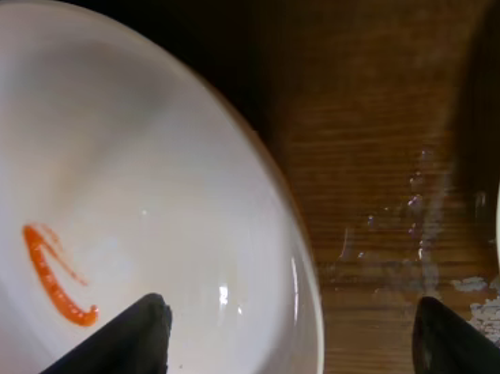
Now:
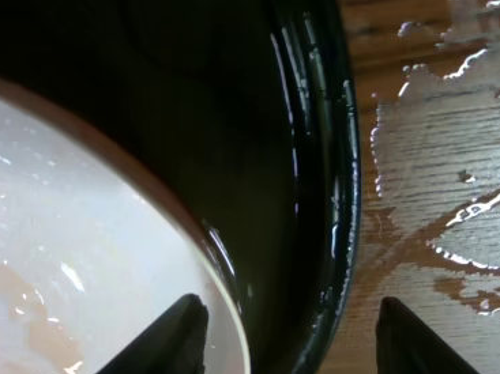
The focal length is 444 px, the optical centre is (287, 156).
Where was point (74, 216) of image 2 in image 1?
hidden
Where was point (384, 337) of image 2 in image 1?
on the gripper
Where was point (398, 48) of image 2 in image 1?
[331, 276]
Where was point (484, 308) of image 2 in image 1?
out of view
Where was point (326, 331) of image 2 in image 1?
out of view
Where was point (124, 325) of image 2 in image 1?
out of view
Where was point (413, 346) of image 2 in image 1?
on the gripper
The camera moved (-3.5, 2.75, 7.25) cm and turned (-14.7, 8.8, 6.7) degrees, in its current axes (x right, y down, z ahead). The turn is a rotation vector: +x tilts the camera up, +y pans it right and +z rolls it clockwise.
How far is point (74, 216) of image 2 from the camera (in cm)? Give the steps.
Match in image 1: hidden, so can't triangulate
Estimated depth ≈ 13.0 cm
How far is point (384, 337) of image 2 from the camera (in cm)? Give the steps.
Match in image 1: it moves with the camera, so can't triangulate
Estimated depth ≈ 8.7 cm
